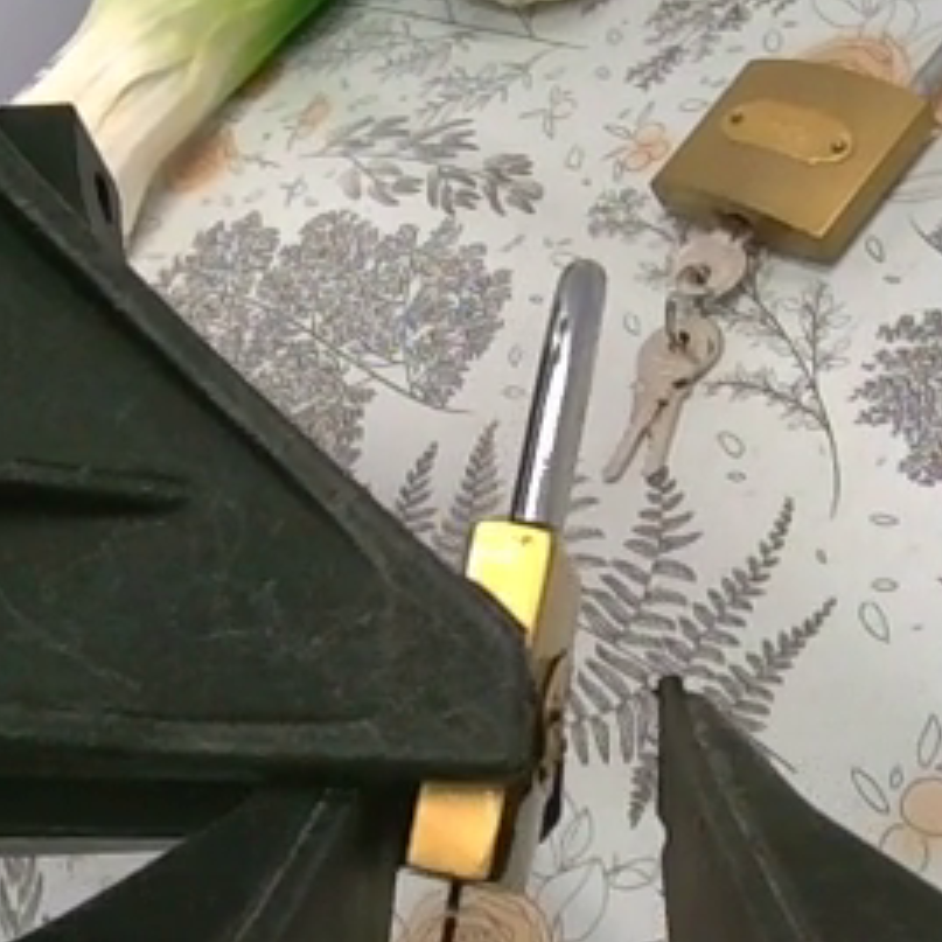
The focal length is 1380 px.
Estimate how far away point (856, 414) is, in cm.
30.2
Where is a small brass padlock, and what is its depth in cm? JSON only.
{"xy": [800, 152], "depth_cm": 32.8}
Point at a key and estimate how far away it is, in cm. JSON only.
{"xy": [674, 358], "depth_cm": 33.3}
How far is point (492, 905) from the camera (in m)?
0.282
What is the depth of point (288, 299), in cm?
42.3
